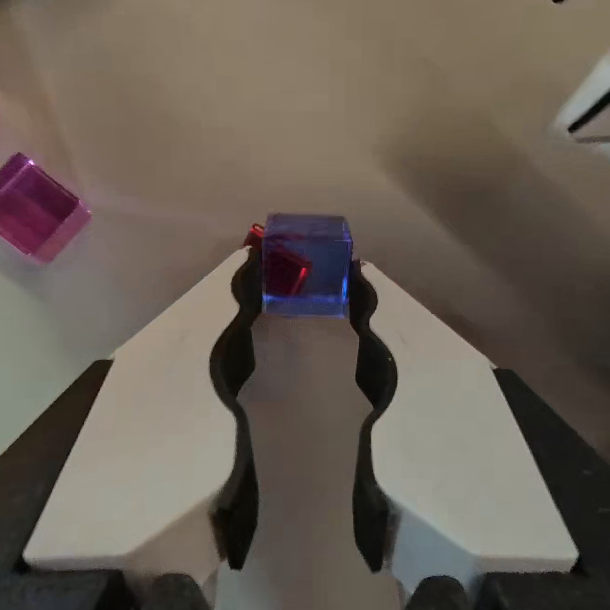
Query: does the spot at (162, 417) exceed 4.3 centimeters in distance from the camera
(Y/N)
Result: Y.
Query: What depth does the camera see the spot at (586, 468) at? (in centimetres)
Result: About 7.4 centimeters.
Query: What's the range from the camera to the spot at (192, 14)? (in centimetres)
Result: About 20.4 centimeters.
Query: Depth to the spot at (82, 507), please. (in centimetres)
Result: About 7.0 centimeters.
